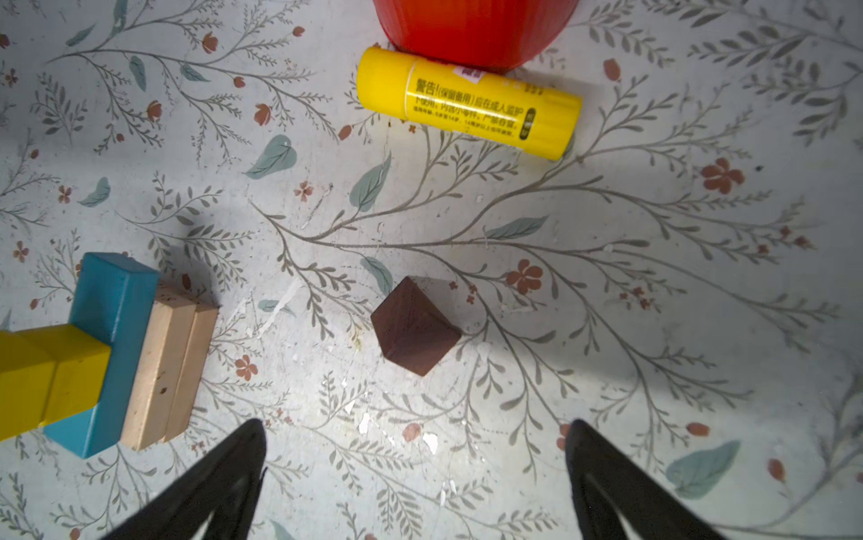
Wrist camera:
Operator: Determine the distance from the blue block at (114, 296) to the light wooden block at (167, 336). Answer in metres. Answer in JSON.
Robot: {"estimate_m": 0.028}
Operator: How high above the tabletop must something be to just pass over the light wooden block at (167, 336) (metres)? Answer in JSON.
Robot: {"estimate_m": 0.029}
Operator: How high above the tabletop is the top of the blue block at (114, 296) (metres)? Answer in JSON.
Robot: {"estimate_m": 0.044}
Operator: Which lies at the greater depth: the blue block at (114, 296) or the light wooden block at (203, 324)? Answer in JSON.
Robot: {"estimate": "light wooden block"}
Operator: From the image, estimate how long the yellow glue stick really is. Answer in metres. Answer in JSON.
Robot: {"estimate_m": 0.095}
